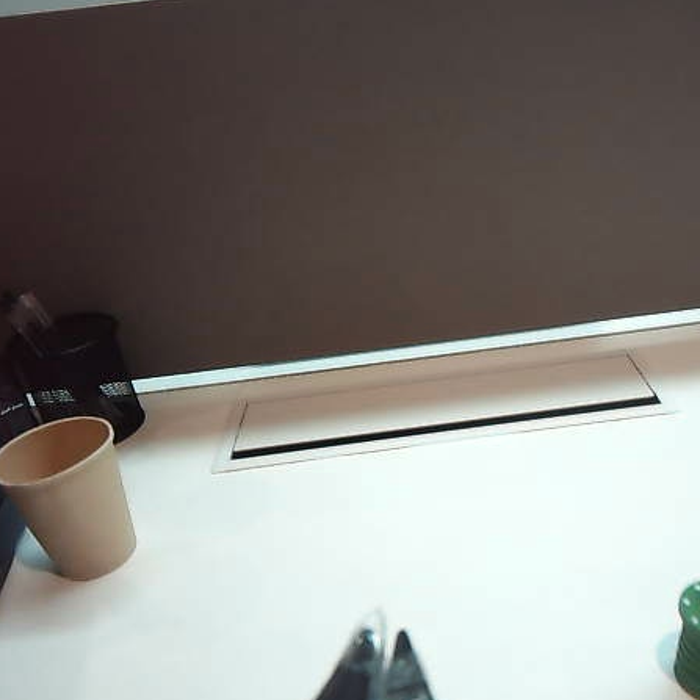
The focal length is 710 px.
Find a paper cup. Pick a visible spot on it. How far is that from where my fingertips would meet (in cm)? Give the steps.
Where the fingertips would meet: at (380, 659), depth ≈ 9.5 cm
Paper cup: at (66, 495), depth ≈ 45.2 cm
Forward = object depth − fingertip depth = 45.2 − 9.5 = 35.7 cm
Right of the fingertips ≈ -23.3 cm
Down from the fingertips ≈ 3.9 cm
Distance = √(forward² + right² + down²) = √(35.7² + (-23.3)² + 3.9²) = 42.8 cm
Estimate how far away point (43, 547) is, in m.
0.484
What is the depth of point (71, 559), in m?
0.484
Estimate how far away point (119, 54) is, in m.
0.552
